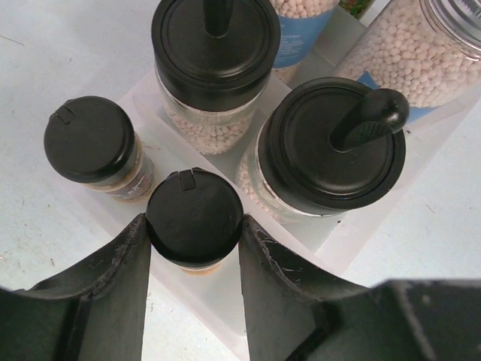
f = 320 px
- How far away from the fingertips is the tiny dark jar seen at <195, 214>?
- 2 centimeters away.
